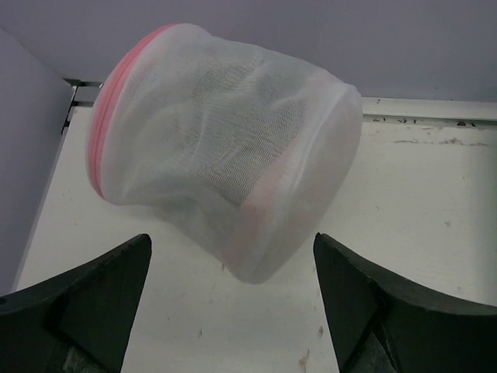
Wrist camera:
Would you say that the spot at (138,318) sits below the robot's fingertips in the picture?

Yes.

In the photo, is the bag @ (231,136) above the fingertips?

Yes.

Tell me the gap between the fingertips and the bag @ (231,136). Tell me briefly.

Straight-line range from the fingertips to the bag @ (231,136): 0.058 m.

